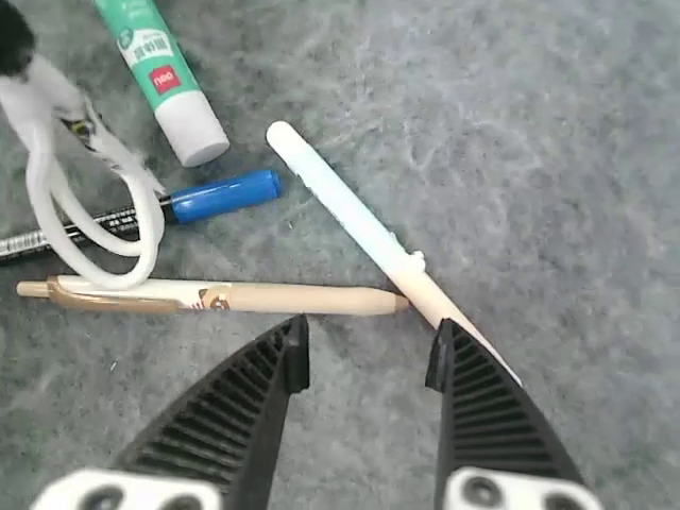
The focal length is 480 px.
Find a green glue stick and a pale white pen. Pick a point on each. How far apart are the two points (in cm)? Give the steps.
Green glue stick: pixel (159, 63), depth ≈ 18.7 cm
Pale white pen: pixel (352, 218), depth ≈ 18.9 cm
Offset in the image plane ≈ 9.6 cm
Depth offset = 18.9 - 18.7 = 0.2 cm
Straight-line distance = √(offset in the image plane² + depth offset²) = √(9.6² + 0.2²) = 9.6 cm
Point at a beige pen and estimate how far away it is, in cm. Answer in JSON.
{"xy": [211, 298], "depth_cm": 18.3}
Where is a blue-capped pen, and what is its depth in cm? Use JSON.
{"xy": [222, 197], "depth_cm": 18.8}
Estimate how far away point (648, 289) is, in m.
0.204
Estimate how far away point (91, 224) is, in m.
0.173
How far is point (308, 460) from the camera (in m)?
0.182
